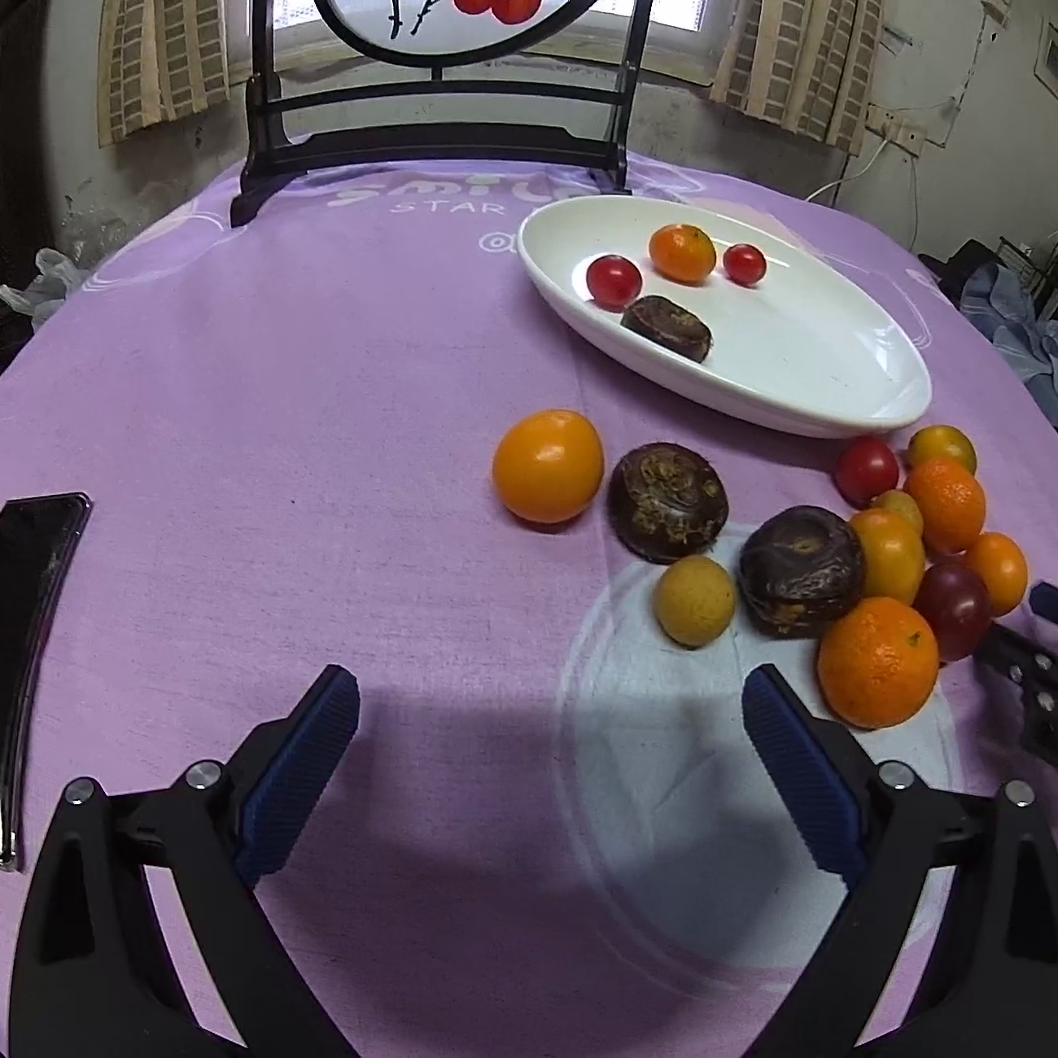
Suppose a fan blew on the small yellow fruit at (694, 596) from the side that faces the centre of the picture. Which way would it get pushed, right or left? Right
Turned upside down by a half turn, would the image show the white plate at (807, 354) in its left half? Yes
